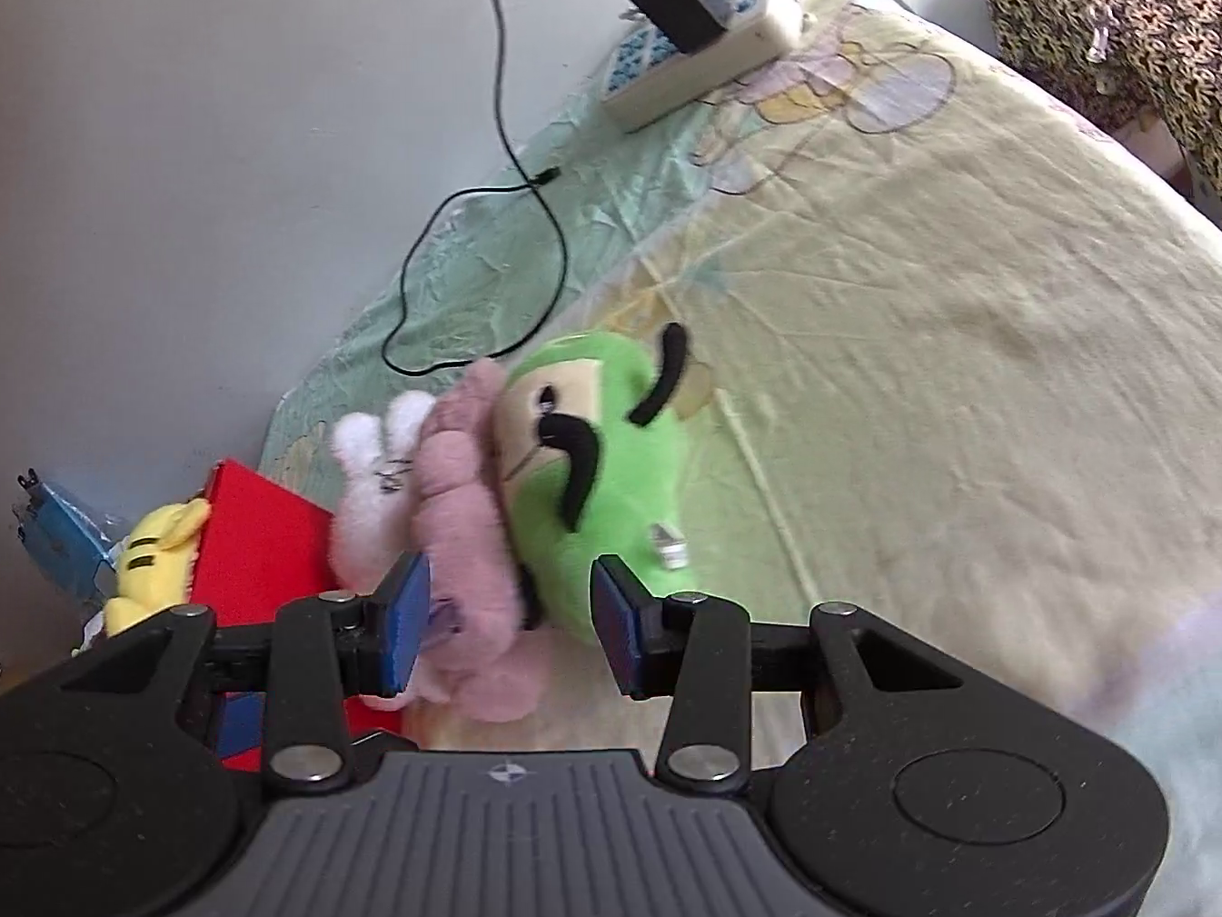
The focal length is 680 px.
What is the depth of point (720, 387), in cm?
28.3
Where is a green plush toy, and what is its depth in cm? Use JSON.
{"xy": [591, 436], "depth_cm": 20.7}
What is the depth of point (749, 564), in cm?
22.7
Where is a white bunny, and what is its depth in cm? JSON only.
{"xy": [379, 498], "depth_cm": 32.5}
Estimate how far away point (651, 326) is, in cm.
33.7
